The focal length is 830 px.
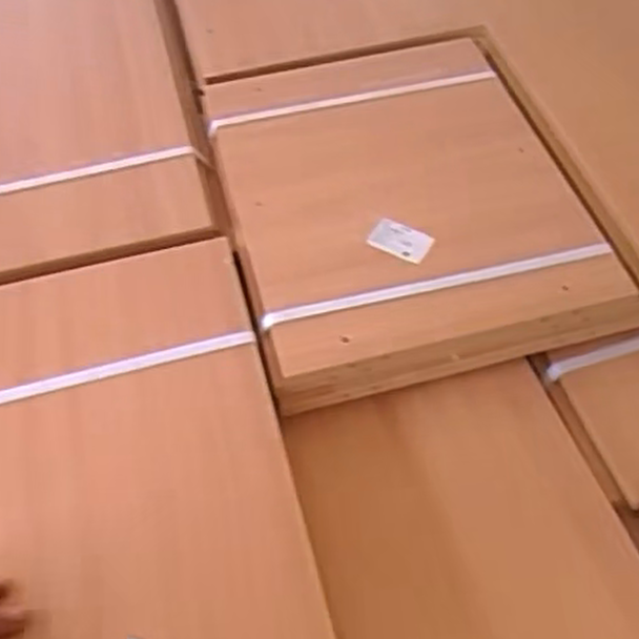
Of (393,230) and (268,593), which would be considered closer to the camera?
(268,593)

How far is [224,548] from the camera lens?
727 mm

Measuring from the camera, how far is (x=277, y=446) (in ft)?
2.465

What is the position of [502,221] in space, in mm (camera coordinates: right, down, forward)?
(191, -104, 859)

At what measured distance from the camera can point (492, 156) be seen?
914 mm

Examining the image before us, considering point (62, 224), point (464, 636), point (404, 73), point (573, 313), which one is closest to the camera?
point (464, 636)

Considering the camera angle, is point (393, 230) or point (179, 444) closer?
point (179, 444)

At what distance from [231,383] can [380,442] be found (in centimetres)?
14.9

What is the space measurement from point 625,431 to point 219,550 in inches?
15.29

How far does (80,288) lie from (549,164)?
51.9cm

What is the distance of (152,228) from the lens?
2.899 feet

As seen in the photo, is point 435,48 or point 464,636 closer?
point 464,636

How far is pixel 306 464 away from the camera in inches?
30.92

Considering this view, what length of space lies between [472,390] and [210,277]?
10.90 inches

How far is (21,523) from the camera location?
72.5 cm

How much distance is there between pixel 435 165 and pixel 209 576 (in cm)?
48.4

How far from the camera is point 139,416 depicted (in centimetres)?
75.2

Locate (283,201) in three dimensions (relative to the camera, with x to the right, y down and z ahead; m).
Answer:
(-0.039, -0.129, 0.882)

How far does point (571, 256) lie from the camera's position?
82.6cm

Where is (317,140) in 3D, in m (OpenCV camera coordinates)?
(-0.002, -0.207, 0.932)

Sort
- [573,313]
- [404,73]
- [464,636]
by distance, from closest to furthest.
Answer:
[464,636] < [573,313] < [404,73]

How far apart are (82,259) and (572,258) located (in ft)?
1.615

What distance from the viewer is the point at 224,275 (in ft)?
2.710
